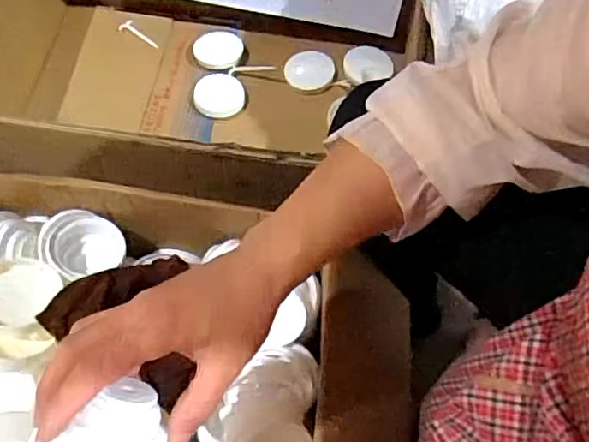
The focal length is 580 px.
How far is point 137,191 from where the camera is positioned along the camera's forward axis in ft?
2.00

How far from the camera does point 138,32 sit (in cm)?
115.6

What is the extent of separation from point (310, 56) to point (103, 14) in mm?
410

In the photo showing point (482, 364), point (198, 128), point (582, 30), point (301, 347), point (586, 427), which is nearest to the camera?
point (582, 30)

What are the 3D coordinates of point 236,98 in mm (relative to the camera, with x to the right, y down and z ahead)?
(-105, -224, 1057)

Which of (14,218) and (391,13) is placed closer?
(14,218)

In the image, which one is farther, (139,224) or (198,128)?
(198,128)

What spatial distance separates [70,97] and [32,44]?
0.403ft

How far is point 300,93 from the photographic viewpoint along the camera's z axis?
3.485 feet

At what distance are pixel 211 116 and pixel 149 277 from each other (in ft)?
1.63

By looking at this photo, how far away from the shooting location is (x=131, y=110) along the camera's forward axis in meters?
1.22

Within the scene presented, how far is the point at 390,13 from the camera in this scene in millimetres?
1037

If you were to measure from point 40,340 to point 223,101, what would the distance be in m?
0.59

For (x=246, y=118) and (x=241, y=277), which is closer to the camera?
(x=241, y=277)

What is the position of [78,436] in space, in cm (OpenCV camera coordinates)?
(-11.7, 11.7, 31.3)

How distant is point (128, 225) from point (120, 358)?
395 millimetres

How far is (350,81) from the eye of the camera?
105.5 cm

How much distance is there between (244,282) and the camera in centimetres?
35.0

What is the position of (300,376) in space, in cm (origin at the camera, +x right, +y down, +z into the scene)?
(0.7, 15.9, 59.6)

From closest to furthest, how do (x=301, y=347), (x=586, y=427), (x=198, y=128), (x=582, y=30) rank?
(x=582, y=30) → (x=586, y=427) → (x=301, y=347) → (x=198, y=128)

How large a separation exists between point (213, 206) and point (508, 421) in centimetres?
34.0

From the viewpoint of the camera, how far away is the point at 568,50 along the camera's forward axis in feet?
1.05

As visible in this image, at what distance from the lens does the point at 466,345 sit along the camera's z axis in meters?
0.86
